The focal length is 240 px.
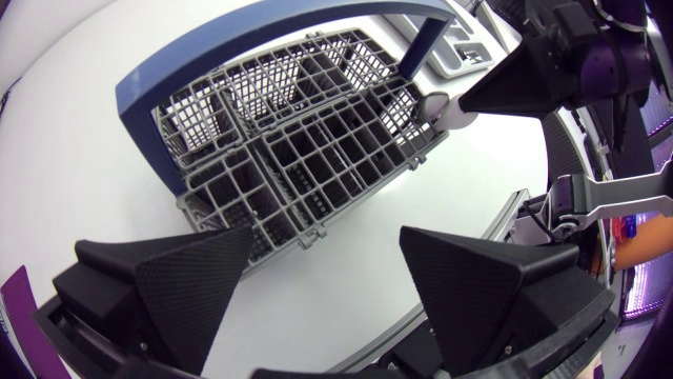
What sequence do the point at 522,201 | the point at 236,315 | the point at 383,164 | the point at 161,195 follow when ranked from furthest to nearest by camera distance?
the point at 522,201
the point at 161,195
the point at 236,315
the point at 383,164

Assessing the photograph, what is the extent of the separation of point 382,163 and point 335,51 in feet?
0.368

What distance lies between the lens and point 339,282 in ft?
0.815

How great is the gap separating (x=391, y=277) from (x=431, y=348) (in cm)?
10.7

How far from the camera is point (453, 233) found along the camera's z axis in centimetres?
30.4

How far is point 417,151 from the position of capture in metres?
0.185

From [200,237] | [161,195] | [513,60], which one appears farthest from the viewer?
[161,195]

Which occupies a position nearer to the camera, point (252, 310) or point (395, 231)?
point (252, 310)

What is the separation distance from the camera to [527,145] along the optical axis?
0.438 meters

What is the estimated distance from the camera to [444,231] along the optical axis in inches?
11.85

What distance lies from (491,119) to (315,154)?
0.455m

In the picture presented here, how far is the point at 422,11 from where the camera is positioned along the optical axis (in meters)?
0.110

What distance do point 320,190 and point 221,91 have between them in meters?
0.105

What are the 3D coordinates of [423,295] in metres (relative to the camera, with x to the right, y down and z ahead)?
(0.039, 0.050, 0.083)

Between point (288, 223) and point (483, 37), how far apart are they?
861mm

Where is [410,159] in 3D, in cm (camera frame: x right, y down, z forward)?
(6.6, -1.0, 17.9)

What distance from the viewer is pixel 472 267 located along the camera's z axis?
5.5 cm

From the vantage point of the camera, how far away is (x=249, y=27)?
0.212 feet

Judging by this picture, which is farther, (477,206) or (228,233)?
(477,206)

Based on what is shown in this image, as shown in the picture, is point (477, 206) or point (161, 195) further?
point (477, 206)

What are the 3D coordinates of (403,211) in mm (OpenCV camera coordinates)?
(99, 51, 296)

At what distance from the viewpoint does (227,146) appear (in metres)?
0.142

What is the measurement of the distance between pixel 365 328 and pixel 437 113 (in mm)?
247
